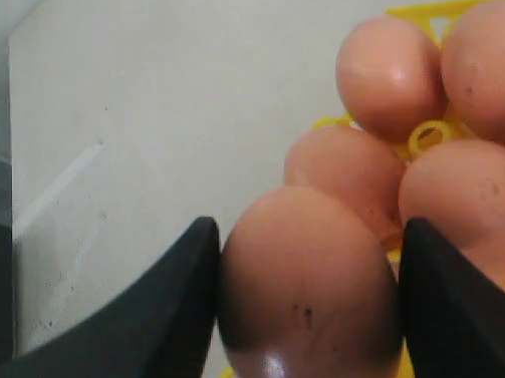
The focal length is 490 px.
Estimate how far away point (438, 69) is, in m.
0.178
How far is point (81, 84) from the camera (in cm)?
47.8
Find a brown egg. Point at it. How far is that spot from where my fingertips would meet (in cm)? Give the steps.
Where the fingertips would meet: at (313, 252), depth ≈ 12.0 cm
Brown egg: at (309, 315), depth ≈ 9.4 cm
Ahead = object depth − fingertip depth = 9.4 − 12.0 = -2.6 cm
Right of the fingertips ≈ -0.1 cm
Down from the fingertips ≈ 0.5 cm
Distance = √(ahead² + right² + down²) = √((-2.6)² + (-0.1)² + 0.5²) = 2.6 cm
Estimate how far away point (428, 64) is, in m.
0.176
